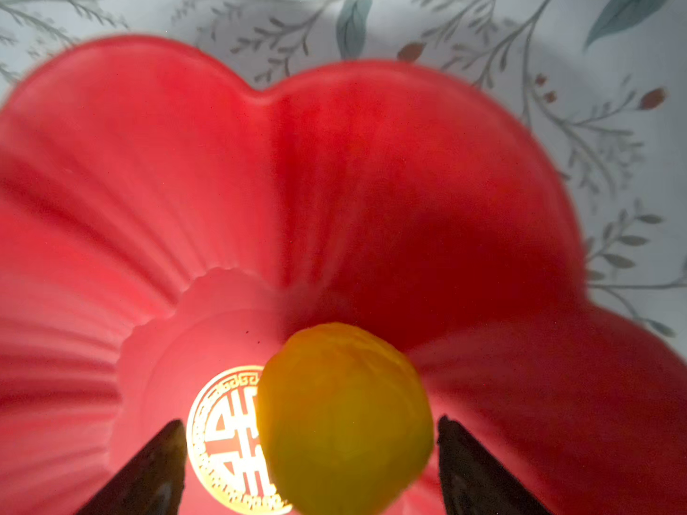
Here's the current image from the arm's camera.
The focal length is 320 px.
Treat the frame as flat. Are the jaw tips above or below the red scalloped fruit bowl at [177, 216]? Below
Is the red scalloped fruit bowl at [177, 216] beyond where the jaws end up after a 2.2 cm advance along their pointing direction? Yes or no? Yes
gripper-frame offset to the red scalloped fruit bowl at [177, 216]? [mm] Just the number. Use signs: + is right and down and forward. [-48, -49, 47]
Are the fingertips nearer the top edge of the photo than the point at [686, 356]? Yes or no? No
